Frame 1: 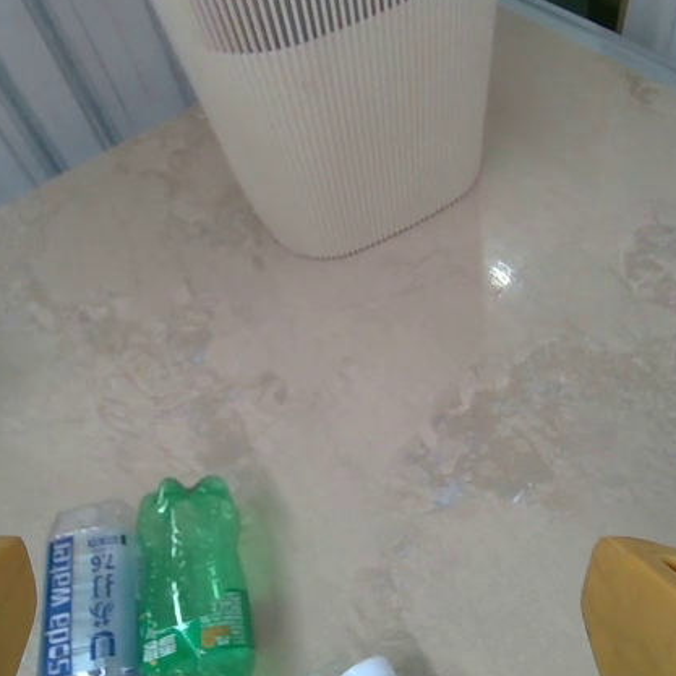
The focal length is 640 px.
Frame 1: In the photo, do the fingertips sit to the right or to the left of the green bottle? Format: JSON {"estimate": "right"}
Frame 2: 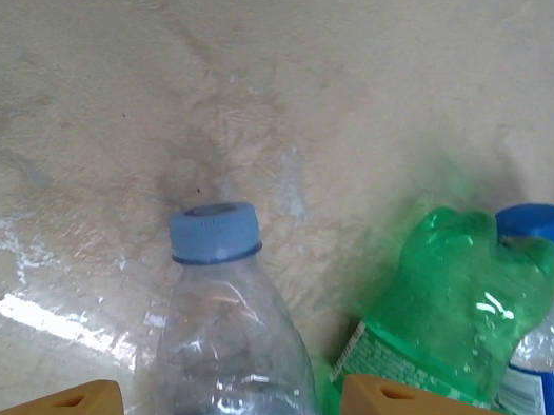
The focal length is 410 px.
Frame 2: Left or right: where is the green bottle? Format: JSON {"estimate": "right"}
